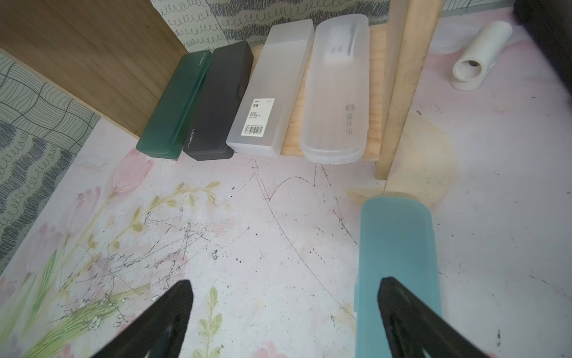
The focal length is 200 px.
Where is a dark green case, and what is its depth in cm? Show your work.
Location: (161, 140)
Edges: (154, 157), (207, 50)
Apparent span = sqrt((207 - 154)^2 + (157 - 50)^2) = 119 px
True span ≈ 19.9 cm
Distance = focal length * true span / apparent span = 200 * 19.9 / 119 = 33.4 cm
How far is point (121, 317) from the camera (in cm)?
31.1
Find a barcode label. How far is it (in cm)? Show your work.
Location: (259, 113)
Edges: (251, 136), (263, 98)
Apparent span = sqrt((263 - 251)^2 + (136 - 98)^2) = 40 px
True span ≈ 5.3 cm
Distance = focal length * true span / apparent span = 200 * 5.3 / 40 = 26.5 cm
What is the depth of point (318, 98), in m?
0.247
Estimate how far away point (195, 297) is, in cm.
28.7
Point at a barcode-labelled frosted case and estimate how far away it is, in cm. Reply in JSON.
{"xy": [257, 134], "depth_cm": 24.7}
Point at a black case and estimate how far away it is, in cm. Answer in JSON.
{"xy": [227, 77], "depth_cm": 31.1}
